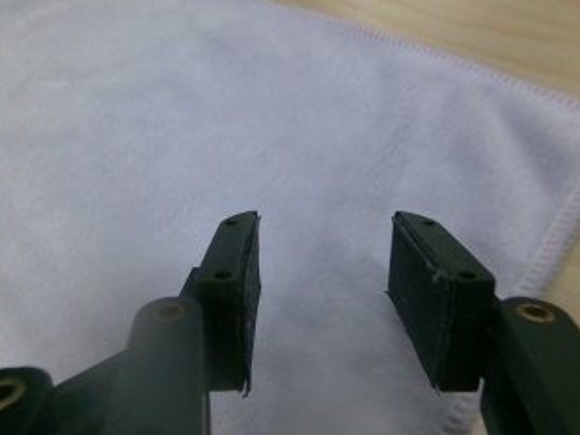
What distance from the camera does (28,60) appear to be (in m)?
0.222

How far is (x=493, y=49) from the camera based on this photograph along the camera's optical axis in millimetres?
169

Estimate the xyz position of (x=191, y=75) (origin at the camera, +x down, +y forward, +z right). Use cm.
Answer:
(-6.6, 19.0, -4.6)

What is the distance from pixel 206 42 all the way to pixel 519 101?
0.144m

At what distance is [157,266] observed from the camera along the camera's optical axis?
0.462ft

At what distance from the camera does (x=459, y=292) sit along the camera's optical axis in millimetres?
70

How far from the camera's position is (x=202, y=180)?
160 millimetres

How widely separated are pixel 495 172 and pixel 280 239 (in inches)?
3.02

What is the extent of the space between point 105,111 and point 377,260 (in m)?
0.145

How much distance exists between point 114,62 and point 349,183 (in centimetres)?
14.3

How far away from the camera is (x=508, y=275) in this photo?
119 millimetres

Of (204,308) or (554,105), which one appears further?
(554,105)

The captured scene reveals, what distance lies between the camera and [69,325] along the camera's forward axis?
0.452 feet

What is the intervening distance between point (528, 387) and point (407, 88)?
0.438ft

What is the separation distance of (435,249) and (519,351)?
0.026 metres

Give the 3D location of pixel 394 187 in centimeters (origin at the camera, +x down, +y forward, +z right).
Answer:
(-1.0, 14.3, 3.7)

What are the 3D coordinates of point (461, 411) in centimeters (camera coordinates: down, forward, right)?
(4.2, 8.7, 3.7)

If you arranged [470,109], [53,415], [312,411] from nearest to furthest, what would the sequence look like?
1. [53,415]
2. [312,411]
3. [470,109]

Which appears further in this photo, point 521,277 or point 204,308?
point 521,277

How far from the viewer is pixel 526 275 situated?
0.118 metres

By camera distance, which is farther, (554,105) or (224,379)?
(554,105)

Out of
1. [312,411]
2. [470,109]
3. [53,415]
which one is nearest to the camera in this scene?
[53,415]

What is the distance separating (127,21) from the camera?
0.223 metres
